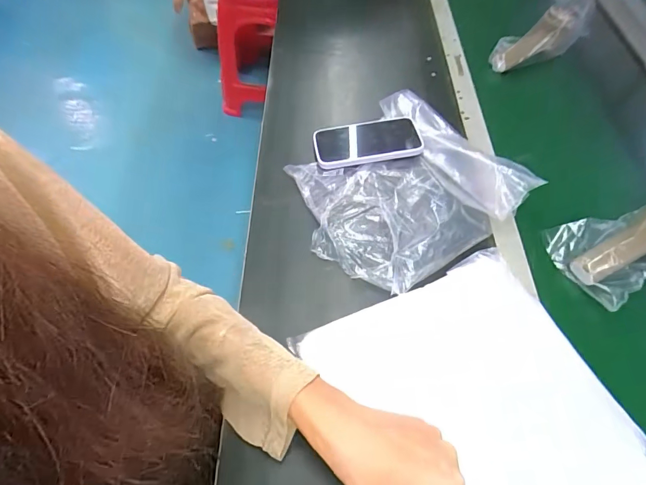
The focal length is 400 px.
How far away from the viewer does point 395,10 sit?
80.8 cm

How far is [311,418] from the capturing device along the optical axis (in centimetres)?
28.9

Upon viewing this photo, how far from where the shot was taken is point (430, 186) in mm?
519

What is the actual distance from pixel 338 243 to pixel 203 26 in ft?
5.13

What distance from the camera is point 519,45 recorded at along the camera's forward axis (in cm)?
65.0

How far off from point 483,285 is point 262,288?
250 mm

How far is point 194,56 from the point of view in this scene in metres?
1.81

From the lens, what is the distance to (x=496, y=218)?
48.5 cm

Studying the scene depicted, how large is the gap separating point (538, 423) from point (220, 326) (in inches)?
12.40

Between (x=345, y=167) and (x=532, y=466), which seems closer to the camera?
(x=532, y=466)

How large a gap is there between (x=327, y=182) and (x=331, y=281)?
0.15 m

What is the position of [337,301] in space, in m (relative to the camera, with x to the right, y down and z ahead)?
(0.017, 0.066, 0.450)

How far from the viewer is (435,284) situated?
0.45m

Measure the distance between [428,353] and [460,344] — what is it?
0.04 meters

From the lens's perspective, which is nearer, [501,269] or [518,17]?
[501,269]

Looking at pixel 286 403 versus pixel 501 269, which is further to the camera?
pixel 501 269

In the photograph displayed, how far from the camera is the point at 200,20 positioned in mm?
1651

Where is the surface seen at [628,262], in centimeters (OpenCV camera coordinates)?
(33.9, 2.2, 44.5)

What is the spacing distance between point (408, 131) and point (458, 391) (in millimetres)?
350

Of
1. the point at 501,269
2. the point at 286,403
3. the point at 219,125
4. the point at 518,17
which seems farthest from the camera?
the point at 219,125

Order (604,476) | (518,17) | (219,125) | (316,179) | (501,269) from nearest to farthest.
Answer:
(604,476)
(501,269)
(316,179)
(518,17)
(219,125)

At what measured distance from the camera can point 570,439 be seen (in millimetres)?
368

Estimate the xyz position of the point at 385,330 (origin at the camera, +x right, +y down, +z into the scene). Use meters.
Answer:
(0.068, 0.096, 0.436)
